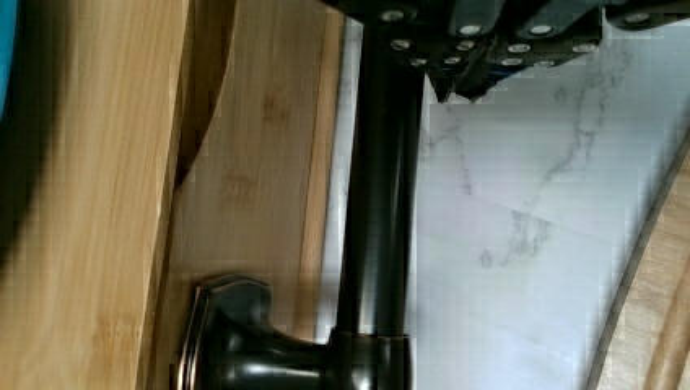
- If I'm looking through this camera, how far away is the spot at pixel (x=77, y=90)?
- Around 5.8 inches.
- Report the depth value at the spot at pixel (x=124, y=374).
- Around 5.1 inches.
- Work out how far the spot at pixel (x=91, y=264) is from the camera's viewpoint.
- Around 5.4 inches.
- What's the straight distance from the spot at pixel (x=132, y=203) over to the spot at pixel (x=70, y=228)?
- Around 0.8 inches.
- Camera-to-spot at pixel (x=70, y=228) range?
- Around 5.6 inches.
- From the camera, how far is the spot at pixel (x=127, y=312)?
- Around 5.2 inches.
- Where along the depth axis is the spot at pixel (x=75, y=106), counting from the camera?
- Around 5.8 inches.
